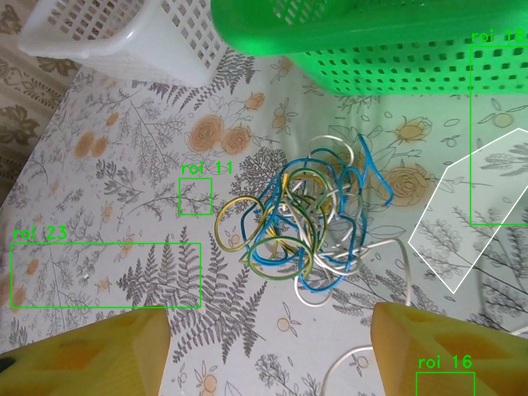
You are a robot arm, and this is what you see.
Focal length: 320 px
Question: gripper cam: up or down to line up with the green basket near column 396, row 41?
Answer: up

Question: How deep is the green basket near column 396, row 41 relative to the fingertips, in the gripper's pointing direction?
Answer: 71 millimetres

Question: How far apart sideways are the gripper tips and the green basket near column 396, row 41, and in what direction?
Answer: right by 51 millimetres

